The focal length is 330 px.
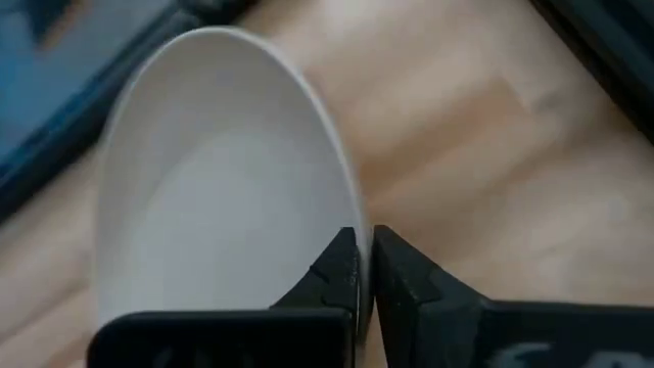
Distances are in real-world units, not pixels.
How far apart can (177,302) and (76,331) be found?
13.1 cm

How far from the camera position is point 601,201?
12.6 cm

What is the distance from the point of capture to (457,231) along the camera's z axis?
0.145m

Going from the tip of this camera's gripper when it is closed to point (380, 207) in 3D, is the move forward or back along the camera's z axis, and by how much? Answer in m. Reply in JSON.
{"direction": "forward", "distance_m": 0.050}

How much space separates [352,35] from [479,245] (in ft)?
0.406

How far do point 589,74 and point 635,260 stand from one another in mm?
74

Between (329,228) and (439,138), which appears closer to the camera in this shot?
(329,228)

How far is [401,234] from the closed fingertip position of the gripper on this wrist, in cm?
4.9

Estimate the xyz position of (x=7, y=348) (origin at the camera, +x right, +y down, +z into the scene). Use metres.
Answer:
(-0.260, 0.129, 0.264)

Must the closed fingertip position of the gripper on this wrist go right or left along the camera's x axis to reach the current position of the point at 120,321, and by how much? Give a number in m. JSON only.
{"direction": "left", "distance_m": 0.034}

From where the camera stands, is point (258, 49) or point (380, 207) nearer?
point (258, 49)

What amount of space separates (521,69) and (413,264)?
0.114 meters

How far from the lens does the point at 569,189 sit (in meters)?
0.130

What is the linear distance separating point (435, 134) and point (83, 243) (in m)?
0.259

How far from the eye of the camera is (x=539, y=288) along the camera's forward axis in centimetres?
13.0

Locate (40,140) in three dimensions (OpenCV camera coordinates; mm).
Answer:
(-235, -36, 263)

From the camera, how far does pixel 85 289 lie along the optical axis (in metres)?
0.236

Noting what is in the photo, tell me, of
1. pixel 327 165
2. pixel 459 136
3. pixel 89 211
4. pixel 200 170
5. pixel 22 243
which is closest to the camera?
pixel 327 165

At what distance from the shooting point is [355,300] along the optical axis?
2.47 inches

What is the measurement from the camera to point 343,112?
6.84 inches

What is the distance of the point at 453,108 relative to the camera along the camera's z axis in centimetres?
15.2

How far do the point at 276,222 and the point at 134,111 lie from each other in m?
0.105

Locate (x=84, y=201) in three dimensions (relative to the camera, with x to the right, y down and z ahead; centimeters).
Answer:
(-18.9, 1.3, 24.9)

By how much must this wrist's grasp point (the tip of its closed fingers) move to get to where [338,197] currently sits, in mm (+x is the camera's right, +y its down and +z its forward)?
(-9, -14, 12)

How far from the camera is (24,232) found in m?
0.275

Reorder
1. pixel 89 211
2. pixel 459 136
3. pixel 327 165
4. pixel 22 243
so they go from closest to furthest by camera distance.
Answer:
pixel 327 165 < pixel 459 136 < pixel 89 211 < pixel 22 243

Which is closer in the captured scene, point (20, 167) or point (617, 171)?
point (617, 171)
